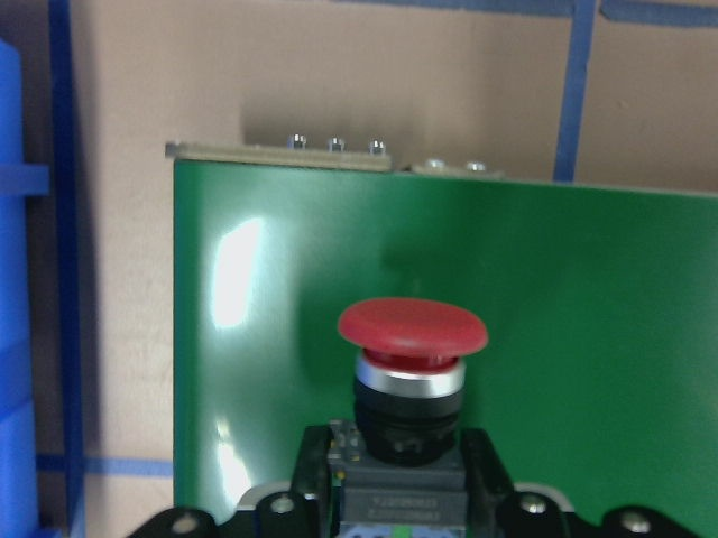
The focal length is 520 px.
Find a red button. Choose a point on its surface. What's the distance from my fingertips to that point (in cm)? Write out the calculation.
Where the fingertips would meet: pixel (402, 457), depth: about 16.0 cm
Red button: pixel (405, 333), depth: about 13.1 cm
Forward = object depth - fingertip depth = 13.1 - 16.0 = -2.9 cm
Right of the fingertips: about -0.1 cm
Down from the fingertips: about -4.2 cm
Total distance = sqrt(forward^2 + right^2 + down^2) = sqrt((-2.9)^2 + (-0.1)^2 + (-4.2)^2) = 5.1 cm
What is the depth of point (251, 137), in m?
0.25
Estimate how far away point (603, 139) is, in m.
0.25
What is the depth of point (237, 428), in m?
0.20
